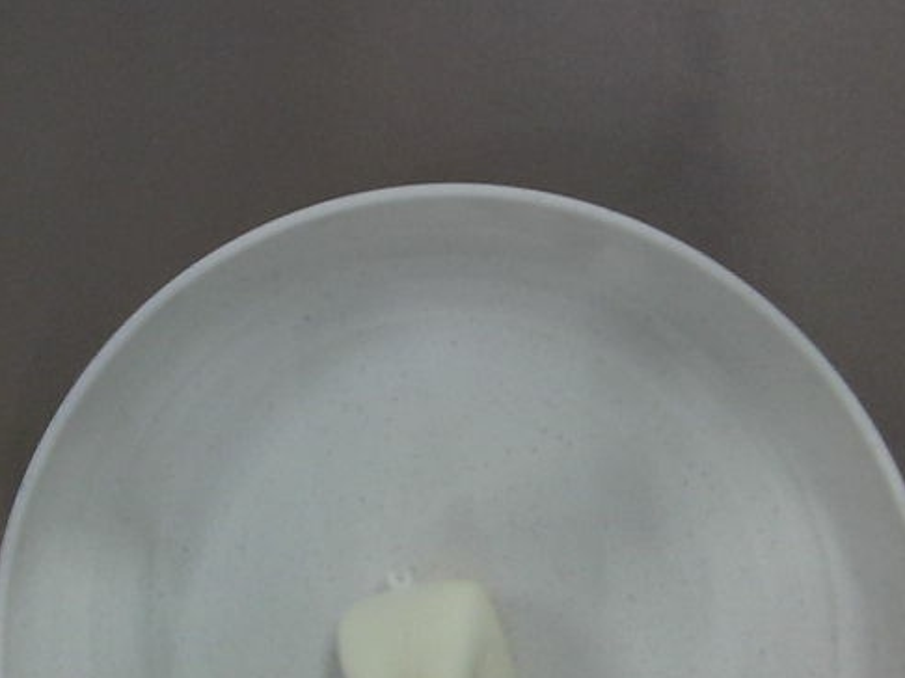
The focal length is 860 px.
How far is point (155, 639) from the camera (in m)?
0.203
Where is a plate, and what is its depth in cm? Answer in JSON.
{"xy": [507, 388], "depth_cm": 20.2}
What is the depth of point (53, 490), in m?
0.189
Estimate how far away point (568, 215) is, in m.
0.180
